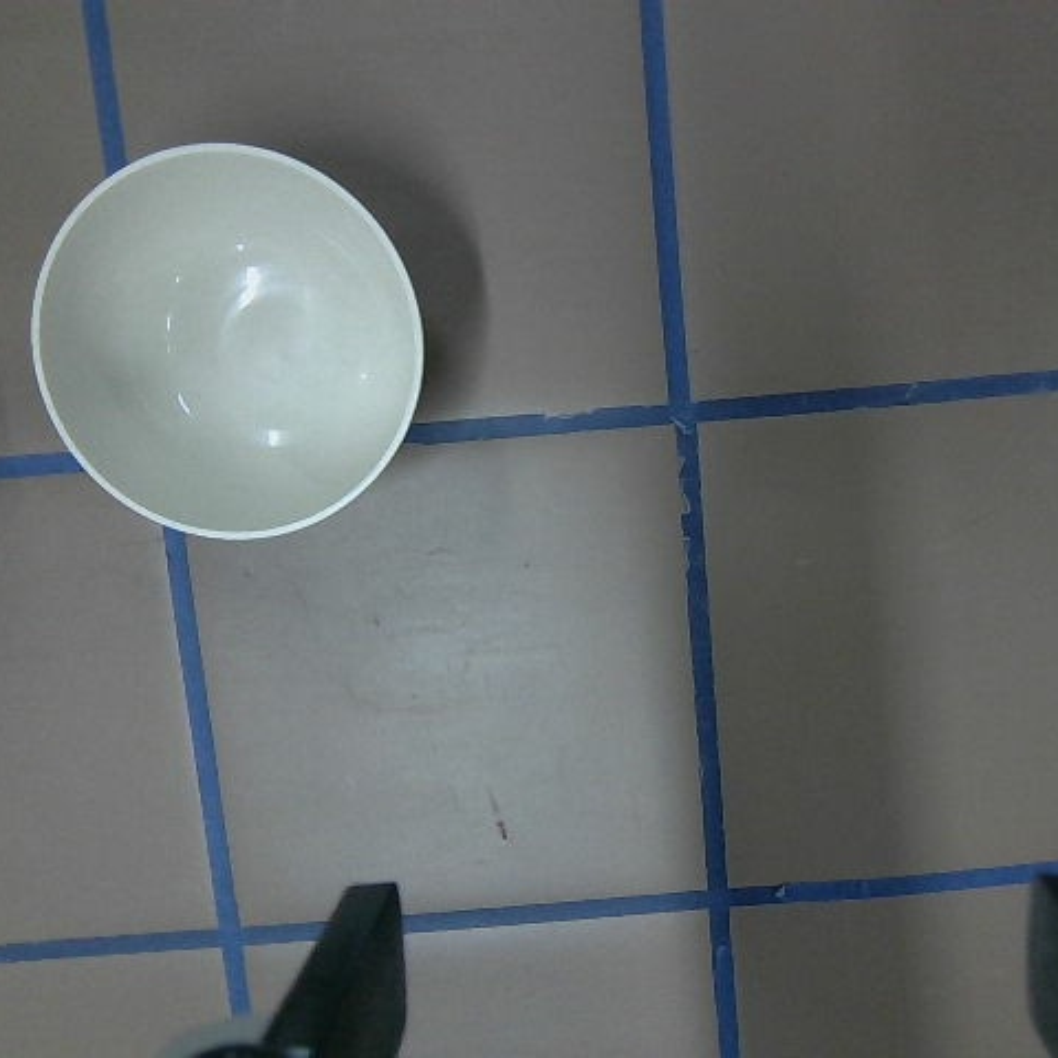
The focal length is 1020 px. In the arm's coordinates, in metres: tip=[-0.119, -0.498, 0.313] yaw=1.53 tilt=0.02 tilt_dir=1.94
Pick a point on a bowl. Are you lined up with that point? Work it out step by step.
Bowl: at (230, 329)
Going straight down, the gripper lands at: (649, 583)
Error right in the picture ≈ -0.188 m
Error up in the picture ≈ 0.120 m
Picture right, in the arm's axes = (cos(yaw), sin(yaw)) = (cos(1.53), sin(1.53)) = (0.041, 0.999)
Picture up, in the arm's axes = (-sin(yaw), cos(yaw)) = (-0.999, 0.041)
Move = error right × picture right + error up × picture up = -0.188 × (0.041, 0.999) + 0.120 × (-0.999, 0.041) = (-0.128, -0.183) m
New position = tip + move = (-0.119, -0.498) + (-0.128, -0.183) = (-0.247, -0.681) m
Length of the move = √((-0.128)² + (-0.183)²) = 0.223 m
Lined up (within 0.02 m)? 0.223 ≥ 0.02, so no
